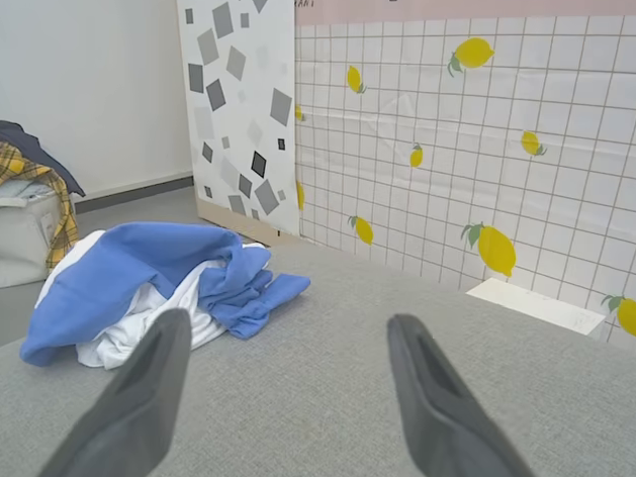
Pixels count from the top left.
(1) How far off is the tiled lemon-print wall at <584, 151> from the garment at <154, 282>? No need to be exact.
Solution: approx. 0.8 meters
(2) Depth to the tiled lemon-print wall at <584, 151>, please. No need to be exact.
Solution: approx. 0.9 meters
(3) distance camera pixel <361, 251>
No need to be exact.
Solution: approx. 1.3 meters
